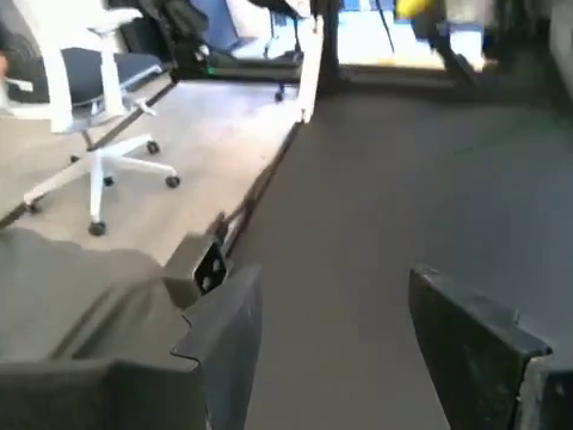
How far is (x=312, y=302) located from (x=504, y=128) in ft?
1.244

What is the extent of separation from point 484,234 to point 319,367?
0.207 meters

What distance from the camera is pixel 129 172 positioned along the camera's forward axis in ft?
6.859

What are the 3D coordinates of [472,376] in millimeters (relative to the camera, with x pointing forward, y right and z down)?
(73, 36, 31)

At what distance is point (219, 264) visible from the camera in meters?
0.325

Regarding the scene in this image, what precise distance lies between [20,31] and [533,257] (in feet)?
5.550

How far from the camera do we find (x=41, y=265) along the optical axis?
52.6 cm

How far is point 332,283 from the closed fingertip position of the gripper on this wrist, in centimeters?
23.3

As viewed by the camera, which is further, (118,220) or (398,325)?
(118,220)

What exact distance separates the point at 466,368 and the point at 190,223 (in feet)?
5.613

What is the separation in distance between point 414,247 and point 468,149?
196 millimetres

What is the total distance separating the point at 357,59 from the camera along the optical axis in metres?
0.700

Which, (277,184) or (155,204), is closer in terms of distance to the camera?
(277,184)

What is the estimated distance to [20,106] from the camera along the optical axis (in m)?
1.539

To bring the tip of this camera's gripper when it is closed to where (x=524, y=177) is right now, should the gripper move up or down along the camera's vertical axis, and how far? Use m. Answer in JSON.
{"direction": "up", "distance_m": 0.062}

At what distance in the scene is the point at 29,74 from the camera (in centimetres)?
149.4

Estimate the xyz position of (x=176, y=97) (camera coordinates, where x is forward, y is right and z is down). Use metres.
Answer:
(2.814, -0.782, -0.837)

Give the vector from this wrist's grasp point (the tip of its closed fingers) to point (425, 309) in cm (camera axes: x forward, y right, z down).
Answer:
(-1.6, 1.7, 0.4)

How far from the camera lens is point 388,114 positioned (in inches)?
22.15

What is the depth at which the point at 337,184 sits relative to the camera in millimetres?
445

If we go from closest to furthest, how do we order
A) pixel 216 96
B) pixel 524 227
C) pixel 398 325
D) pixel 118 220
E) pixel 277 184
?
pixel 398 325 < pixel 524 227 < pixel 277 184 < pixel 118 220 < pixel 216 96

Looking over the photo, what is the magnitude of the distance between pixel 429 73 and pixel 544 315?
457mm

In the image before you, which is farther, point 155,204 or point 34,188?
point 34,188

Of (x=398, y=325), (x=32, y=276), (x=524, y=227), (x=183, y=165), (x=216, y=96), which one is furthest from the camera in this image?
(x=216, y=96)

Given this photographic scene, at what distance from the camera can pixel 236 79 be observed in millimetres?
702

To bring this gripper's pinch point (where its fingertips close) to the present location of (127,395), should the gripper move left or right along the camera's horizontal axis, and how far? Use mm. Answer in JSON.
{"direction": "left", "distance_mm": 32}

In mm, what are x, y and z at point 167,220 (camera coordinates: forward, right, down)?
(1761, -525, 24)
